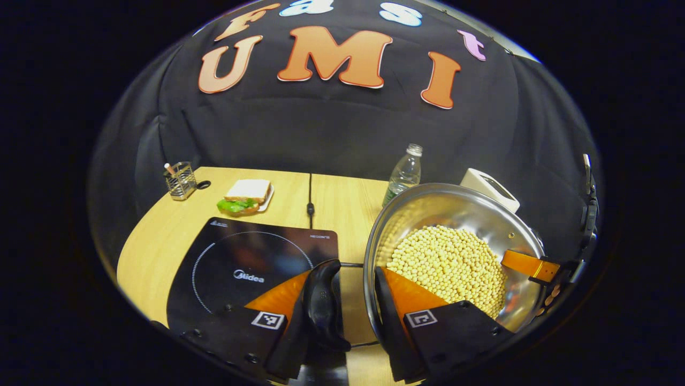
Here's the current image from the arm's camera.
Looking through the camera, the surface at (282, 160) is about 0.612 m away.
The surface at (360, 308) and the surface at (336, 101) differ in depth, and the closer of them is the surface at (360, 308).
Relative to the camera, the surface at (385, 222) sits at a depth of 0.147 m.
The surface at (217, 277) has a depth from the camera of 0.172 m.
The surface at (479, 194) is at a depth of 0.188 m.
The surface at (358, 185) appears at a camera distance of 0.559 m.
